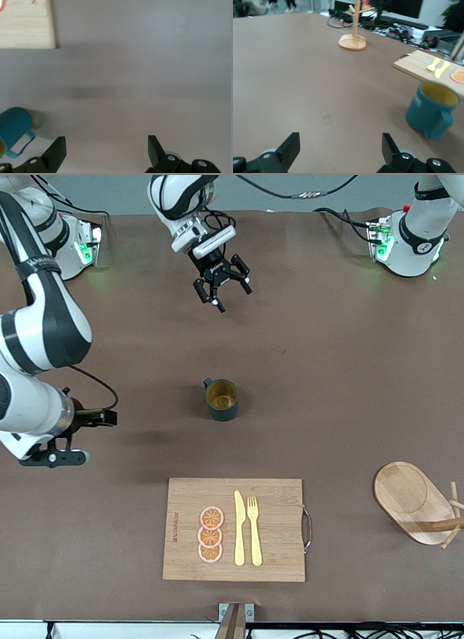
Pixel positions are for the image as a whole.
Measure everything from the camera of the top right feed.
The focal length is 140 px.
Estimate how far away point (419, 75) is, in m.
0.506
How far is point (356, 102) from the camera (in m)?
0.384
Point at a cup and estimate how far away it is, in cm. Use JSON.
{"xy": [431, 108], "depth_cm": 27.7}
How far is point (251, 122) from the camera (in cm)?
30.3
